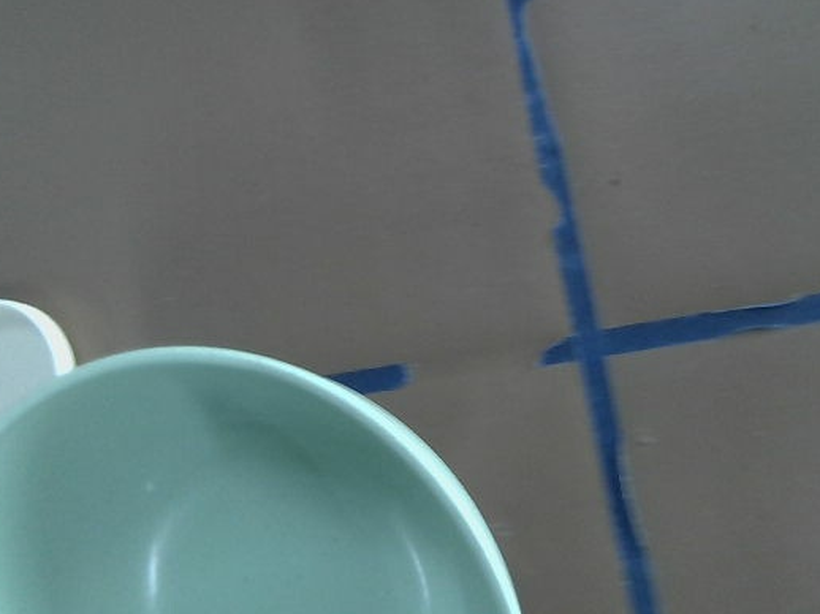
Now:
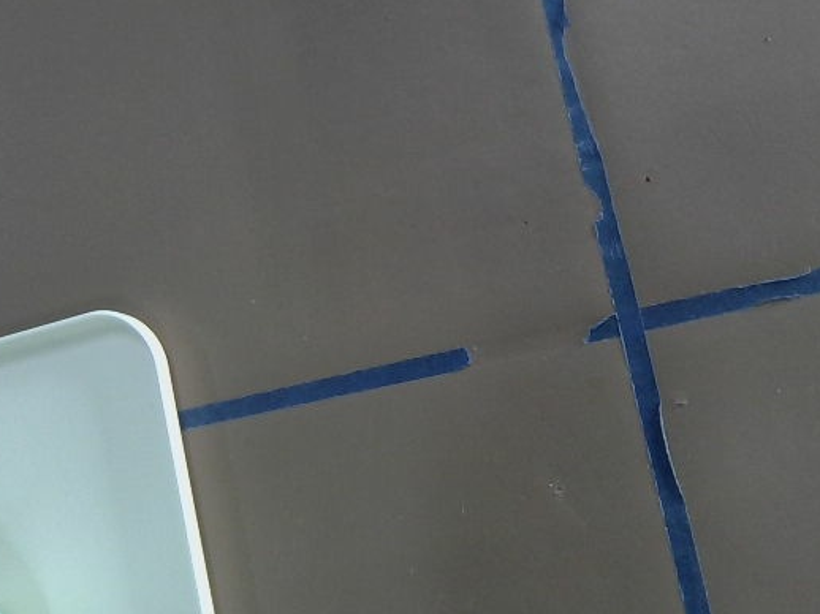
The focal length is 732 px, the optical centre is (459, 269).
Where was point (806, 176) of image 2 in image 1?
[798, 185]
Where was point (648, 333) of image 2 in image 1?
[609, 358]
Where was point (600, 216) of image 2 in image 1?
[559, 221]
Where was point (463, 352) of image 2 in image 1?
[398, 368]
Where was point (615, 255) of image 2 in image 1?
[574, 267]
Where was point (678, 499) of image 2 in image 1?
[641, 550]
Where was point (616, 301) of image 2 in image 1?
[575, 320]
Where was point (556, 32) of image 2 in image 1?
[515, 7]
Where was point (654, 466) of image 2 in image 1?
[609, 511]
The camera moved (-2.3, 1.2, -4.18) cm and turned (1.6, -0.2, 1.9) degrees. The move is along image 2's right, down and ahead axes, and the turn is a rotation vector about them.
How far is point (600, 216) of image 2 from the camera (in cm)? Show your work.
In image 1: (559, 221)
Lens distortion: small
Corrected for the turn = (559, 221) rotated by (-1.6, 0.2, -1.9) degrees = (560, 238)
Parallax in x = 560 − 600 = -40 px
Pixels from centre = 560 − 459 = 101 px
Depth = (focal length × move right − pixels from centre × move ahead) / parallax = (732 × (-2.3) − 101 × (-4.18)) / (-40) = (-1683.6 − (-422.18)) / (-40) = -1261.42 / (-40) = 31.5 cm
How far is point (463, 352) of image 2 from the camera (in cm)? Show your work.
In image 1: (398, 368)
Lens distortion: small
Corrected for the turn = (398, 368) rotated by (-1.6, 0.2, -1.9) degrees = (404, 391)
Parallax in x = 404 − 463 = -59 px
Pixels from centre = 404 − 459 = -55 px
Depth = (focal length × move right − pixels from centre × move ahead) / parallax = (732 × (-2.3) − (-55) × (-4.18)) / (-59) = (-1683.6 − 229.9) / (-59) = -1913.5 / (-59) = 32.4 cm
